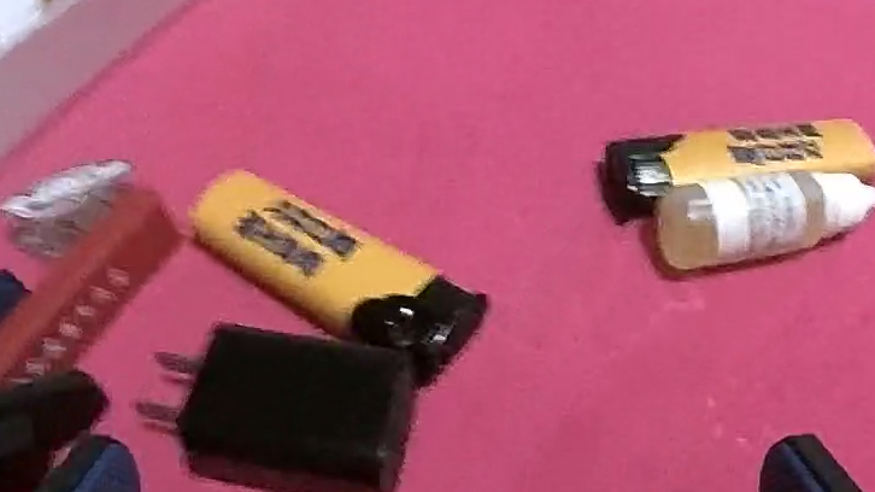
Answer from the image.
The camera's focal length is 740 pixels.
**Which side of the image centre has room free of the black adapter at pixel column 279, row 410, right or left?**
Right

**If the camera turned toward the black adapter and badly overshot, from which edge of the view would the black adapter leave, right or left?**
Right

